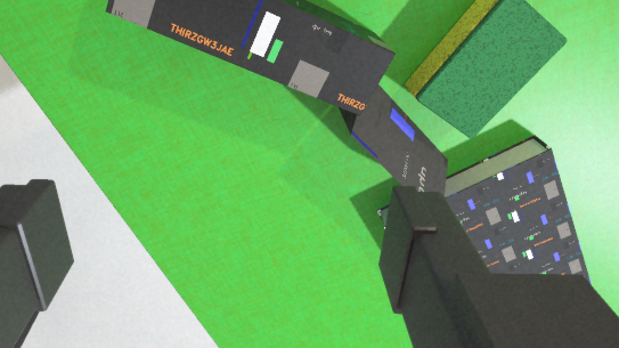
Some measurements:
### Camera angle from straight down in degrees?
Around 33 deg.

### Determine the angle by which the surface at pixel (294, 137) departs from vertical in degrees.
Around 90 deg.

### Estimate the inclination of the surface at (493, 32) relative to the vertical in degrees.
Around 90 deg.

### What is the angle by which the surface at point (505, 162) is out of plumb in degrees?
Around 2 deg.

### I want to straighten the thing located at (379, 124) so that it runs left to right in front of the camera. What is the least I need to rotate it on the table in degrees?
Around 48 deg.

